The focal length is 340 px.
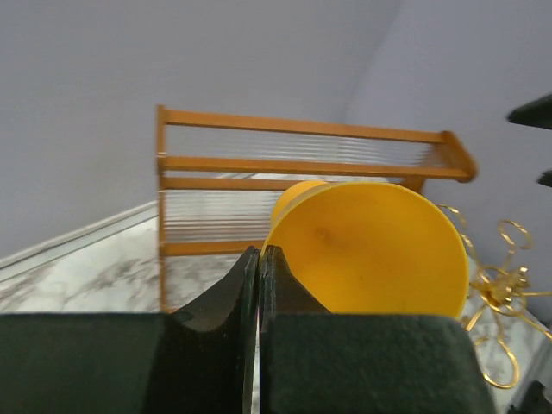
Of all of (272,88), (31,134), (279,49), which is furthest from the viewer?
(272,88)

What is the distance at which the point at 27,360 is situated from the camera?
0.030m

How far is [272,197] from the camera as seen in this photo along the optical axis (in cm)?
78.4

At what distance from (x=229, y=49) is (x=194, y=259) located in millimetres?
384

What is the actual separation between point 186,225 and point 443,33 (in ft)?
2.292

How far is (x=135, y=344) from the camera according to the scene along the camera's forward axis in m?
0.031

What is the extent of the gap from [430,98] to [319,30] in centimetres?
34.1

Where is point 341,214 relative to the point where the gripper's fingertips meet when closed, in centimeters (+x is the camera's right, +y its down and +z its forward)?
(4.2, -1.7, 3.8)

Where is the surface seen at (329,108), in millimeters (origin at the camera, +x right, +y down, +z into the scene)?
(140, -285, 933)

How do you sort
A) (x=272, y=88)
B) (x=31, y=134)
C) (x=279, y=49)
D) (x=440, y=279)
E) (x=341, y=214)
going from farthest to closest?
1. (x=272, y=88)
2. (x=279, y=49)
3. (x=31, y=134)
4. (x=341, y=214)
5. (x=440, y=279)

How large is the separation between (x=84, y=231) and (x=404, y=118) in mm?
802

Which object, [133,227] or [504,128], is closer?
[133,227]

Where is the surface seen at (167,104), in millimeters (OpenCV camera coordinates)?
(-186, -179, 563)

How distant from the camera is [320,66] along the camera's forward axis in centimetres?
76.3

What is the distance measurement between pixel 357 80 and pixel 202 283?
67.0 cm

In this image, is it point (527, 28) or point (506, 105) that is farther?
point (506, 105)

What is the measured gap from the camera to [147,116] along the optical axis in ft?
1.819

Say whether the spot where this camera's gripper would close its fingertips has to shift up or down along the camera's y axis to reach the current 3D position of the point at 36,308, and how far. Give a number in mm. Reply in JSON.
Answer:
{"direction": "down", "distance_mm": 136}

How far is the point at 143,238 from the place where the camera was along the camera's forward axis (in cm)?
65.6

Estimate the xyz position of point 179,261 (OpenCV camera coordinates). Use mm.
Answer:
(-190, 96, 645)

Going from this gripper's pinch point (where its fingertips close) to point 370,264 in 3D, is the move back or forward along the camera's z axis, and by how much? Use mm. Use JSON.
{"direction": "forward", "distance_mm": 43}

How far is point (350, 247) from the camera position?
0.651 ft

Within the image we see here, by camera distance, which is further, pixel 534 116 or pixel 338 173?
pixel 338 173

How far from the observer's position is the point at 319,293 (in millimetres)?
195

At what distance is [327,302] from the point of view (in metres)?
0.192

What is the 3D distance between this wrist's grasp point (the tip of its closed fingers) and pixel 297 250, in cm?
5.1

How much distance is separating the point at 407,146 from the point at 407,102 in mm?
358
